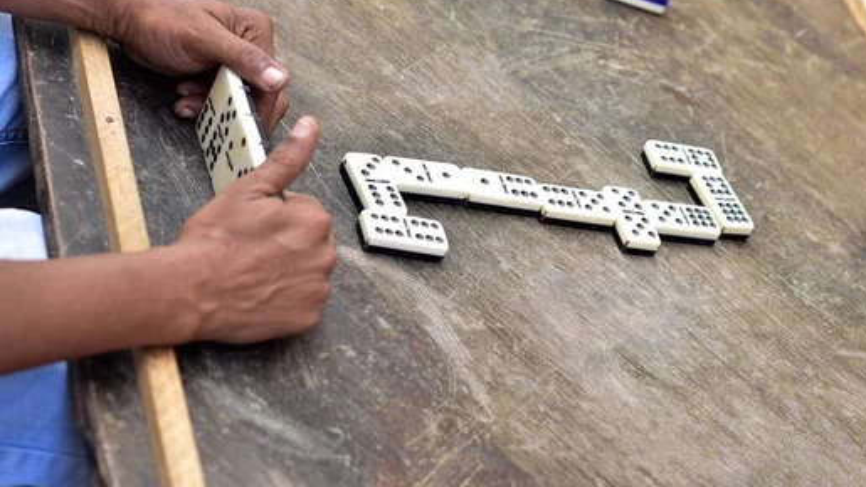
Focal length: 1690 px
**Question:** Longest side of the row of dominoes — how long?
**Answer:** 233 mm.

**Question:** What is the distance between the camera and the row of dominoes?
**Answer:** 1008 mm.

